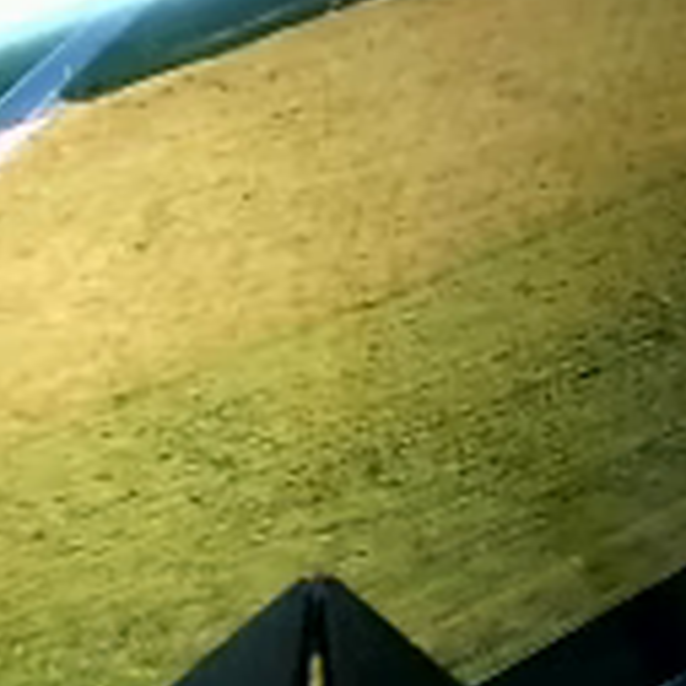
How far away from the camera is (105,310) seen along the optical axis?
0.44 metres

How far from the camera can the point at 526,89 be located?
19.80 inches

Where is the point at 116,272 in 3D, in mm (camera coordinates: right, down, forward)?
(-77, -24, 442)

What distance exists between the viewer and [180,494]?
0.44 meters

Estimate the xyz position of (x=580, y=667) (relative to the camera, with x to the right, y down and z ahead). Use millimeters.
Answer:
(89, 121, 482)

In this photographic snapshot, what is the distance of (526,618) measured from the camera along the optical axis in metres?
0.48

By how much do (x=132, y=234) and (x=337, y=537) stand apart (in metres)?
0.13

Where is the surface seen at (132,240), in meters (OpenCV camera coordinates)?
(-0.072, -0.035, 0.445)

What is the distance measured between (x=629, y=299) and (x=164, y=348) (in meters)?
0.18

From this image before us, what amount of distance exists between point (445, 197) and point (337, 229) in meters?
0.04

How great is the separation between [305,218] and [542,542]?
0.15 m

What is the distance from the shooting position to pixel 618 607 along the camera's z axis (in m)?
0.49

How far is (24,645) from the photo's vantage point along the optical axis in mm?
415

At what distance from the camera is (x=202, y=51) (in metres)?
0.46

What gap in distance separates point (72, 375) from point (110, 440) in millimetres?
25

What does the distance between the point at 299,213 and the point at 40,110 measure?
0.316ft

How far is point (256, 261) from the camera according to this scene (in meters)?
0.46

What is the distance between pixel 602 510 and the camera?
1.613 feet
